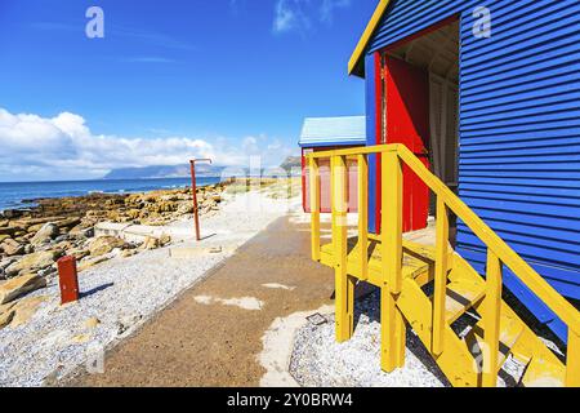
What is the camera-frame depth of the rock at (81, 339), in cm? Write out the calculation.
Edge pixels: (71, 338), (89, 338)
True span across the line of sight ≈ 21.9 cm
Span in pixels = 89 - 71 = 18 px
Focal length ≈ 280 px
Distance from the camera = focal length · true span / span in pixels = 280 · 21.9 / 18 = 340.7 cm
